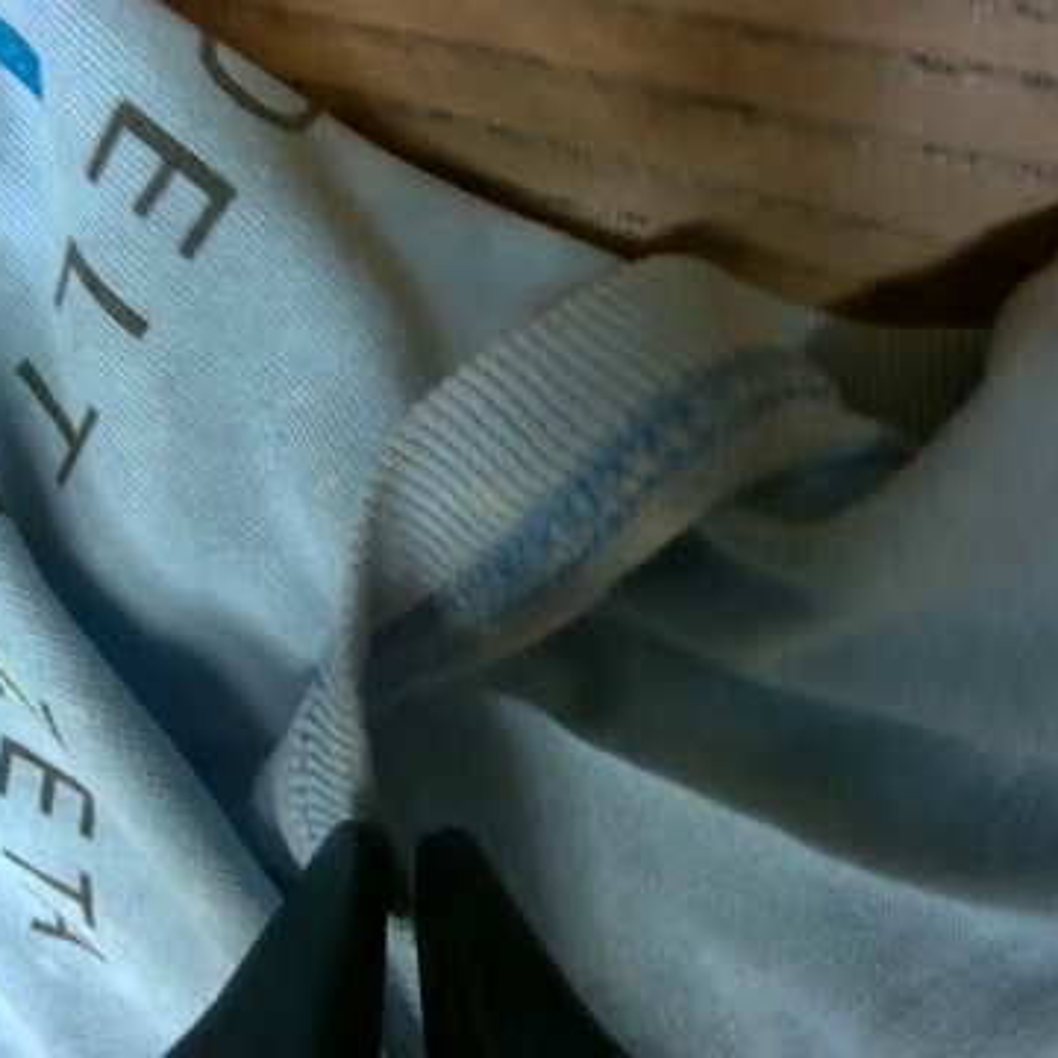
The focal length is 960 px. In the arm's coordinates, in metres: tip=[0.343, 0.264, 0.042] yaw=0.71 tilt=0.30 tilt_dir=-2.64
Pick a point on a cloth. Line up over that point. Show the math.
Cloth: pixel (201, 509)
Where the gripper would land: (430, 794)
Offset right in the image: about -0.029 m
Offset up in the image: about 0.029 m
Image right, in the arm's axes = (cos(yaw), sin(yaw)) = (cos(0.71), sin(0.71)) = (0.758, 0.652)
Image up, in the arm's axes = (-sin(yaw), cos(yaw)) = (-0.652, 0.758)
Move = offset right * image right + offset up * image up = -0.029 * (0.758, 0.652) + 0.029 * (-0.652, 0.758) = (-0.041, 0.003) m
New position = tip + move = (0.343, 0.264) + (-0.041, 0.003) = (0.302, 0.267) m
Distance to move = sqrt((-0.041)^2 + 0.003^2) = 0.041 m
Lined up before moving (within 0.02 m)? 0.041 >= 0.02, so no
